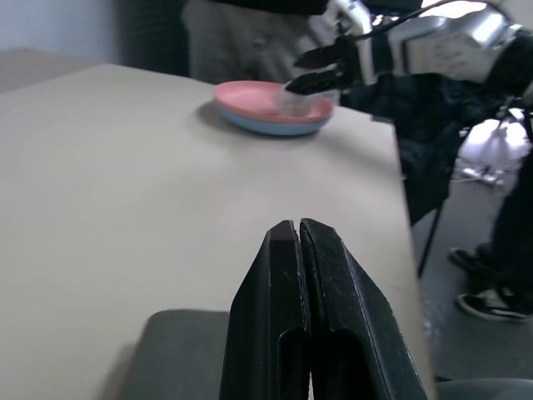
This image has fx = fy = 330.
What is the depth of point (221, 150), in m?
0.411
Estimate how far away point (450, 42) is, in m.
0.365
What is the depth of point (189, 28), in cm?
88.0
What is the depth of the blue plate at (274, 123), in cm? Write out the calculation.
Real size ≈ 14.3 cm
Edge pixels: (222, 116), (320, 129)
Size in pixels = √((320 - 222)² + (129 - 116)²) = 99 px
Depth = focal length × real size / size in pixels = 330 × 14.3 / 99 = 47.7 cm
